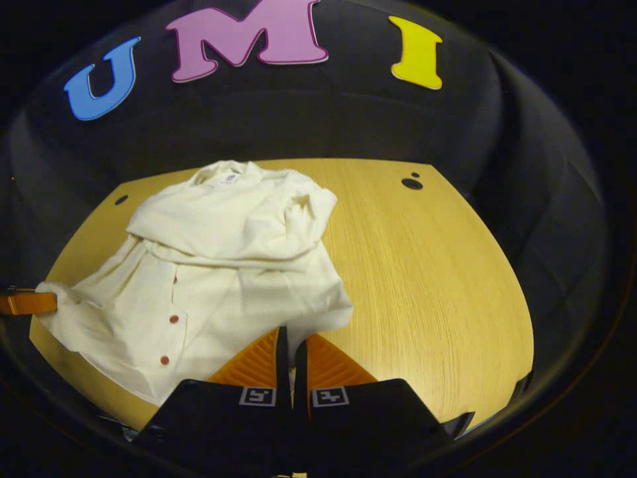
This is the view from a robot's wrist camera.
Operator: the depth at the spot at pixel <245, 248>? Round it. Tell me briefly.
Robot: About 27 centimetres.
Operator: the depth at the spot at pixel <385, 182>? Round it. Tell me briefly.
Robot: About 49 centimetres.
Operator: the depth at the spot at pixel <428, 311>? Round it. Tell me briefly.
Robot: About 25 centimetres.
